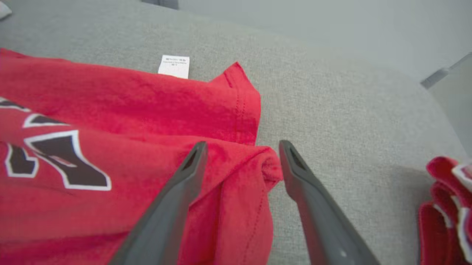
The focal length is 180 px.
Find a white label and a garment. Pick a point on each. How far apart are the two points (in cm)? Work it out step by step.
White label: at (173, 66), depth ≈ 17.2 cm
Garment: at (110, 102), depth ≈ 13.0 cm
Offset in the image plane ≈ 5.2 cm
Depth offset = 17.2 - 13.0 = 4.2 cm
Distance = √(offset in the image plane² + depth offset²) = √(5.2² + 4.2²) = 6.7 cm
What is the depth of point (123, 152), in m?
0.100
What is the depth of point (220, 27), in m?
0.240
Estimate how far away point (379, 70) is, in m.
0.272
